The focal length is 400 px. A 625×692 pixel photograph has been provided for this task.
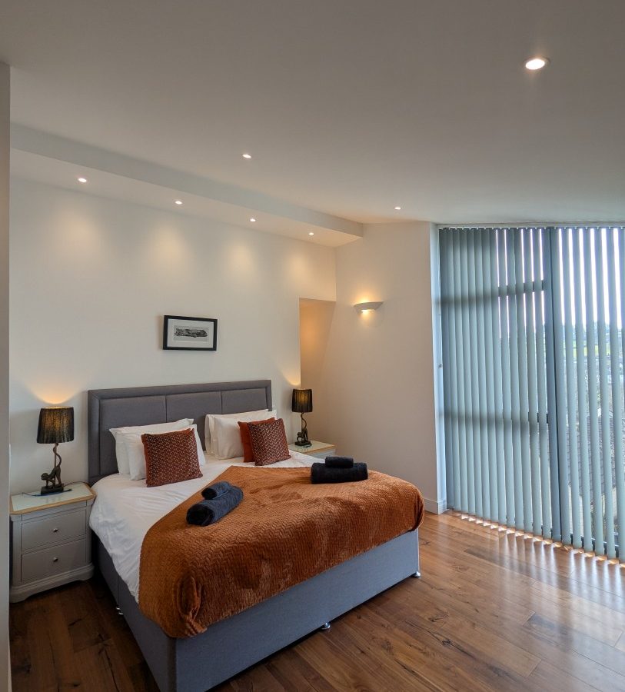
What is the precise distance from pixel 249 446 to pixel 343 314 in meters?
2.16

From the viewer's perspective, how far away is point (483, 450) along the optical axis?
3.91 m

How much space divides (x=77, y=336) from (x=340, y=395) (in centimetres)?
304

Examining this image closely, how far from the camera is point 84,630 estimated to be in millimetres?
2449

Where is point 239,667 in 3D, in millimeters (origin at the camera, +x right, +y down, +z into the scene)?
(-376, 1655, 2078)

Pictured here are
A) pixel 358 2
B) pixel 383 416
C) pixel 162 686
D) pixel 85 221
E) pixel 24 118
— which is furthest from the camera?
pixel 383 416

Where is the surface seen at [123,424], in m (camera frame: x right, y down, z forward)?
(-1.64, 0.68, 3.51)

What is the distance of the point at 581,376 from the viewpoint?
3.32 meters

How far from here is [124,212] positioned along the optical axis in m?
3.69

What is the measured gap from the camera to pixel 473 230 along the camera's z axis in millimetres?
4051

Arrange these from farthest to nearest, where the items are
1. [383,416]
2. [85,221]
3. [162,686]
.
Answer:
1. [383,416]
2. [85,221]
3. [162,686]

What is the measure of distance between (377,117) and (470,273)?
2.27 metres

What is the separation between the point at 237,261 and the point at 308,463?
227cm

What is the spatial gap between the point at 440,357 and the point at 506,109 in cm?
266

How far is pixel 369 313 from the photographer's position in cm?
479

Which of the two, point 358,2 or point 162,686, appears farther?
point 162,686

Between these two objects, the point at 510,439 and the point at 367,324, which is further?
the point at 367,324

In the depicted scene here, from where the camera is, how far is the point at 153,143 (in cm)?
286

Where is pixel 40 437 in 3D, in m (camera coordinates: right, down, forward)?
(-2.01, 0.68, 2.99)

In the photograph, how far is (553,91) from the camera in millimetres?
1773

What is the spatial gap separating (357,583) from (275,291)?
3.13 meters

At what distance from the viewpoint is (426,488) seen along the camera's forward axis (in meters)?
4.23

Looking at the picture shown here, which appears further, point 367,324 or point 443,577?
point 367,324
